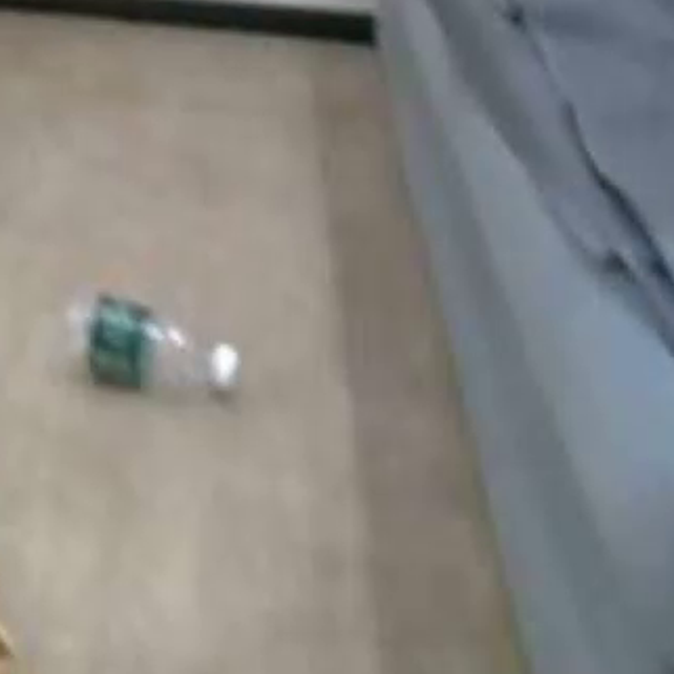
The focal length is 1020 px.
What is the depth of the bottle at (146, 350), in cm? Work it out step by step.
True span ≈ 17.1 cm
Opposite edges: (73, 331), (239, 376)
Span in pixels = √((239 - 73)² + (376 - 331)²) = 172 px
Distance = focal length × true span / span in pixels = 1020 × 17.1 / 172 = 101.4 cm
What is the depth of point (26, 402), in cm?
101.3
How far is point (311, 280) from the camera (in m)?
1.24
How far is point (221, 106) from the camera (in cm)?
165.6
